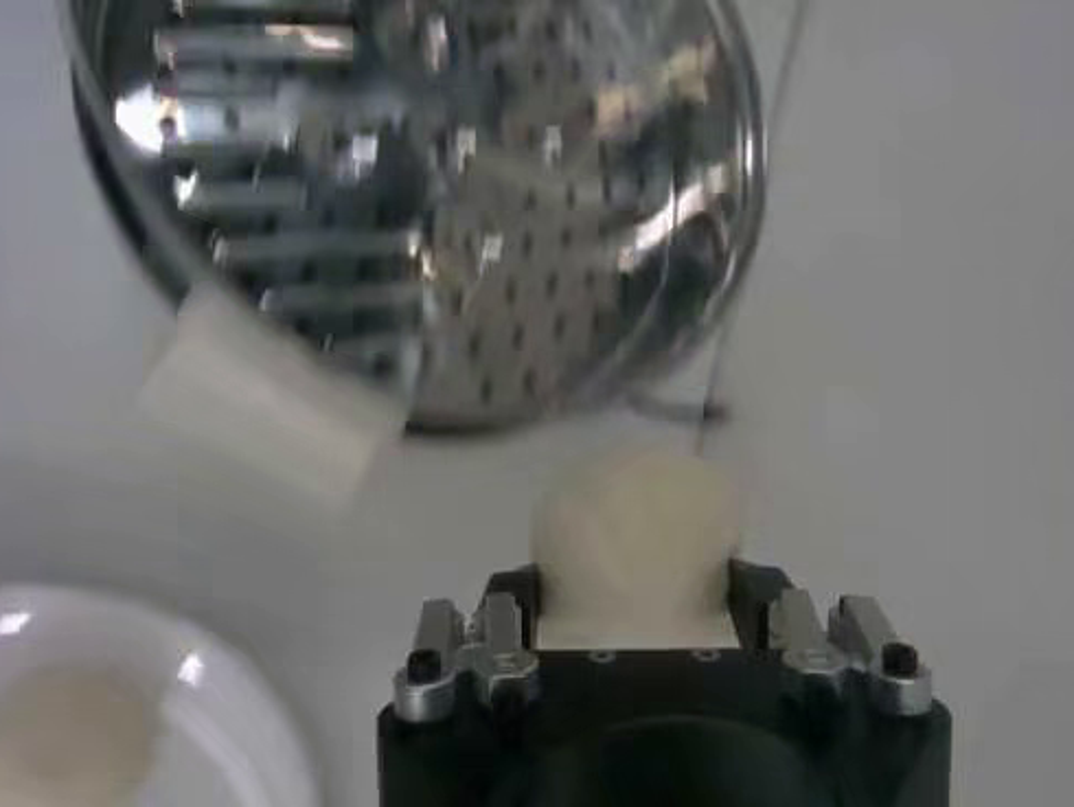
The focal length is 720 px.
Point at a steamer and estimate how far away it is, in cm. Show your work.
Location: (424, 200)
Endpoints: (119, 216), (761, 216)
Size in pixels = 761 - 119 = 642 px
Real size ≈ 28.0 cm
Distance from the camera = focal length * real size / size in pixels = 720 * 28.0 / 642 = 31.4 cm
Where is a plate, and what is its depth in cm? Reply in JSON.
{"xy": [226, 705], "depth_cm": 38.4}
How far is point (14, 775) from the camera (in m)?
0.350
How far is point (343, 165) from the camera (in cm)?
32.9
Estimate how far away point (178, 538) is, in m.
0.402
